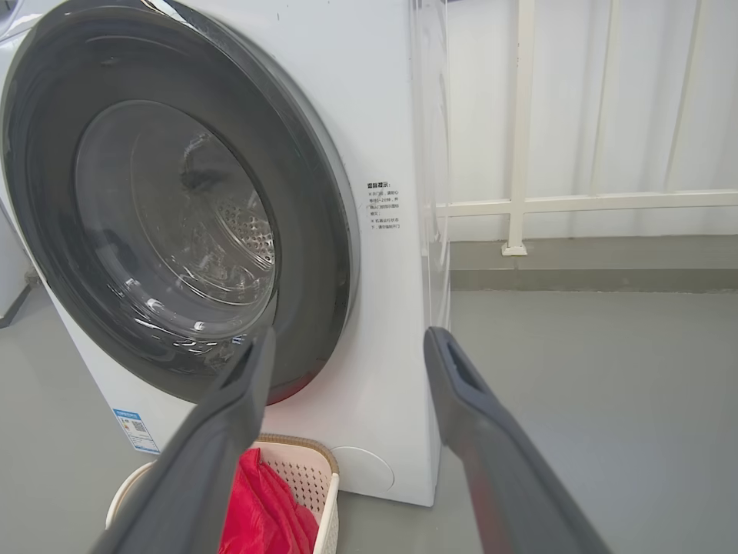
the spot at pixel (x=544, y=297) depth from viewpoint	102.9cm
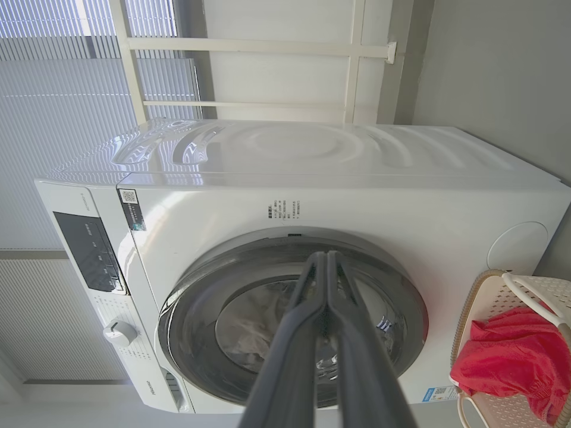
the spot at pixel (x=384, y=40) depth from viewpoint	95.1cm
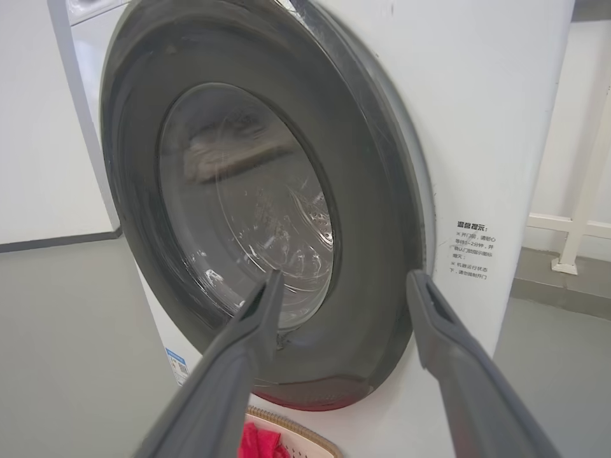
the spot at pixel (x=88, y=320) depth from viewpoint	96.1cm
